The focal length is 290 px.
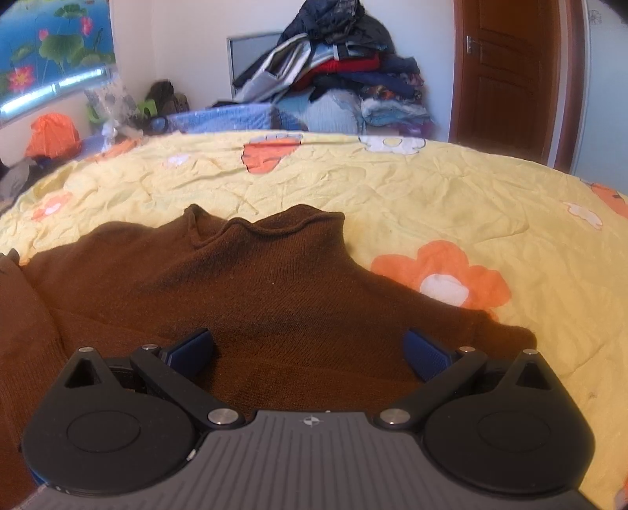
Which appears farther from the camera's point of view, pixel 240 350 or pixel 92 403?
pixel 240 350

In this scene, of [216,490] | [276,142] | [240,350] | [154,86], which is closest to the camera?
[216,490]

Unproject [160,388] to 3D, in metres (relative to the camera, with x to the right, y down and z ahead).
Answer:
(-0.039, 0.033, 0.065)

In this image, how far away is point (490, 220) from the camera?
0.232 meters

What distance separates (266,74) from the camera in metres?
1.354

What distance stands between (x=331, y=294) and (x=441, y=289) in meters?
0.072

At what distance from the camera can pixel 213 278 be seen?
0.179 meters

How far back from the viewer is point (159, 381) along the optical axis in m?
0.067

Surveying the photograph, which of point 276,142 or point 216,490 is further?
point 276,142

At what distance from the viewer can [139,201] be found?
306 mm

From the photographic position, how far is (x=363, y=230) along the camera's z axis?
0.755 ft

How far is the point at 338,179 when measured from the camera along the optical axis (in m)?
0.310

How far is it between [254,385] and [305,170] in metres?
0.267

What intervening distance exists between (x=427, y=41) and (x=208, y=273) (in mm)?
2251

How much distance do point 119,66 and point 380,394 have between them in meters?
2.931

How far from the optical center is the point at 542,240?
0.204 m

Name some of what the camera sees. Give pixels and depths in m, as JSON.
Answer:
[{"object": "door", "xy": [506, 75], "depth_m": 1.452}, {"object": "brown sweater", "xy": [251, 298], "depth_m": 0.165}, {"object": "yellow quilt", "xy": [432, 196], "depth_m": 0.268}]

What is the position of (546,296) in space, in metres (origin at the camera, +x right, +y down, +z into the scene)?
(0.165, 0.022, 0.155)
